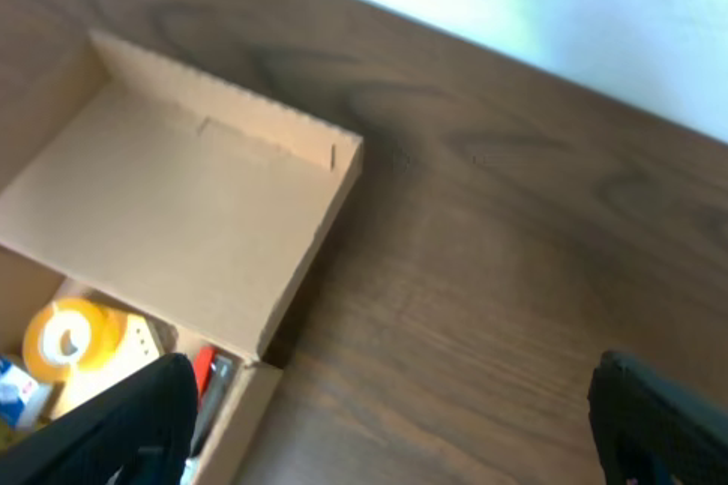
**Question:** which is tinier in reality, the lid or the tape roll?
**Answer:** the tape roll

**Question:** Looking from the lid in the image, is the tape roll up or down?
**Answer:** down

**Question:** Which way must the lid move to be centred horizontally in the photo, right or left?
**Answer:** right

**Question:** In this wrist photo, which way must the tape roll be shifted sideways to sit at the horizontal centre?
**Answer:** right

